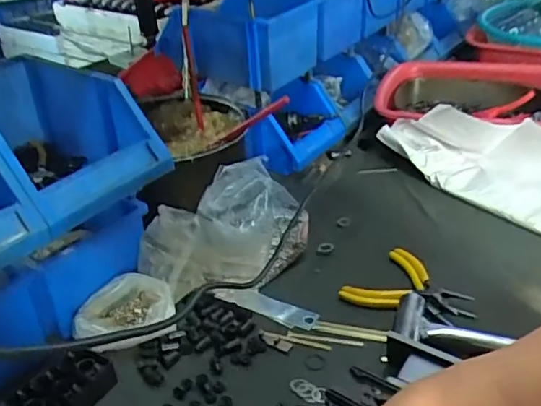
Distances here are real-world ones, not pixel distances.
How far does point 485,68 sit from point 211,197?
736 millimetres

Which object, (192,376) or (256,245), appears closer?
(192,376)

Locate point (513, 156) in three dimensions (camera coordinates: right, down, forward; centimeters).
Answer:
(39.6, -7.6, 90.0)

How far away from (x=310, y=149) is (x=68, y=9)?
3.922 feet

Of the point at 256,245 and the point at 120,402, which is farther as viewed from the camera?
the point at 256,245

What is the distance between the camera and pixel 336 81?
1.083 m

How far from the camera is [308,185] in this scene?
0.878 metres

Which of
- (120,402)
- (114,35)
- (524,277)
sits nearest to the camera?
(120,402)

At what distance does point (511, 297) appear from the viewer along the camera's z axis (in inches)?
25.25

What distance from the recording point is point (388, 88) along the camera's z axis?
1.034 metres

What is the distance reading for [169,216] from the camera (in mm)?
621

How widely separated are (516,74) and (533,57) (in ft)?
0.304

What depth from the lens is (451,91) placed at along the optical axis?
1116mm

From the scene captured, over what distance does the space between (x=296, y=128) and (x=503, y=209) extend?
0.380 metres

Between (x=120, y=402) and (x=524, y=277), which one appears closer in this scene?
(x=120, y=402)

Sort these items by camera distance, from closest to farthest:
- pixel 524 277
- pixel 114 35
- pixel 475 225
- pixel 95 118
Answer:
pixel 95 118, pixel 524 277, pixel 475 225, pixel 114 35

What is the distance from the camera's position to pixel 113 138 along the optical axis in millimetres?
594

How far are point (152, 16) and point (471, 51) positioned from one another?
713 millimetres

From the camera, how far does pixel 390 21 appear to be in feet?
3.783

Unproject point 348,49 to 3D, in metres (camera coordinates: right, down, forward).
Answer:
(0.151, -0.297, 1.068)

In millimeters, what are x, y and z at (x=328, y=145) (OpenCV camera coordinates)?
(102, -101, 970)

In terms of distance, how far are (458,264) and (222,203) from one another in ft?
1.001

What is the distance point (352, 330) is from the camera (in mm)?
608
